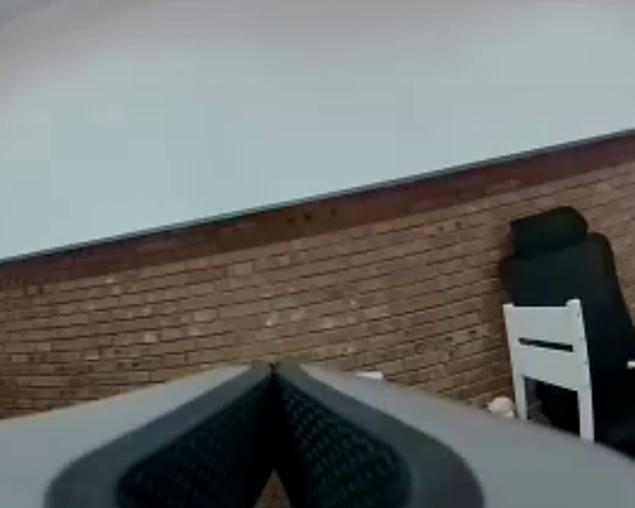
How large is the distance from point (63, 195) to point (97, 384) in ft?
2.963

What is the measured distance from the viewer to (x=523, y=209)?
1515 mm

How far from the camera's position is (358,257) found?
4.994 ft

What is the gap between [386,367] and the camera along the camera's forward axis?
146.9 cm

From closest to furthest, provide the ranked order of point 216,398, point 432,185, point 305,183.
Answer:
point 216,398 < point 305,183 < point 432,185

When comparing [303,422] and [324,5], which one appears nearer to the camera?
[303,422]

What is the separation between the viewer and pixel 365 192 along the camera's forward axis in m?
1.551

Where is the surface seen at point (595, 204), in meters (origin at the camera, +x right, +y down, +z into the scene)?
(1.326, -0.185, 1.503)

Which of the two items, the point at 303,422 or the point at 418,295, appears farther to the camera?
the point at 418,295

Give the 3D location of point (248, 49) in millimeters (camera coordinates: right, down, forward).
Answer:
(-319, -956, 1494)

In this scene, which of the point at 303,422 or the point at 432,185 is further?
the point at 432,185

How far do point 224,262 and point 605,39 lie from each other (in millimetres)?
2250

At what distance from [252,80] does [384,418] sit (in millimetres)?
1644

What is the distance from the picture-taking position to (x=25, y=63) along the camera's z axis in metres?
1.549

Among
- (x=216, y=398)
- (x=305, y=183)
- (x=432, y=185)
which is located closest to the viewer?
(x=216, y=398)

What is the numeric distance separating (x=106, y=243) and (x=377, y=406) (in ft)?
5.869

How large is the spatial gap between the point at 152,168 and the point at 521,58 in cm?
179.5

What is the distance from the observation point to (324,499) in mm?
89

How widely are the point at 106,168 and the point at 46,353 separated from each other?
965 millimetres

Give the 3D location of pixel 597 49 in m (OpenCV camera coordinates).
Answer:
(1.484, -0.980, 1.433)

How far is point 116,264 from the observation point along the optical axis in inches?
60.90

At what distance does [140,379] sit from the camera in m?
1.485

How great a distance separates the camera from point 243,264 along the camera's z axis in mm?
1533
